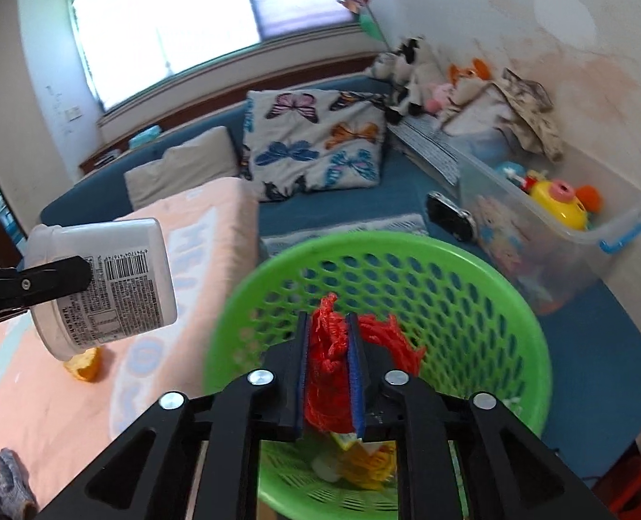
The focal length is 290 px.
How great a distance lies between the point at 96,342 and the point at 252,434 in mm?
138

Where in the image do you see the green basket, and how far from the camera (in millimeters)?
(501,293), 223 millimeters

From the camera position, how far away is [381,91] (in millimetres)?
1099

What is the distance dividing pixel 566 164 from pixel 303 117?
935mm

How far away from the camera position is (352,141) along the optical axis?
1.06 metres

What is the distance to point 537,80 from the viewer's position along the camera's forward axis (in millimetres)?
488

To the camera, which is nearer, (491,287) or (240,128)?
(491,287)

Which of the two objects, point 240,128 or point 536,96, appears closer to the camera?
point 536,96

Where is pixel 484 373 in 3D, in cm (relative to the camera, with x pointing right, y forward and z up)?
(16.2, 23.9, -11.5)

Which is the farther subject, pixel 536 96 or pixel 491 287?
pixel 536 96

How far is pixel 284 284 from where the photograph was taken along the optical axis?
0.914ft

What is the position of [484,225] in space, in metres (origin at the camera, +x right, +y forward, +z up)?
(0.379, 0.590, 0.076)

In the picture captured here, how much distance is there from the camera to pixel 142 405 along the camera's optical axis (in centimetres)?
21.7

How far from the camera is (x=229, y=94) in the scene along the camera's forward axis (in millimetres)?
1292

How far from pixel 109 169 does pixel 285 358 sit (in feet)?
5.23

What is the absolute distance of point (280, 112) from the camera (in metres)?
1.04

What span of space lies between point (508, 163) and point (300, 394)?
763 mm

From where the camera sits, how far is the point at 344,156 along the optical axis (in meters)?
1.03
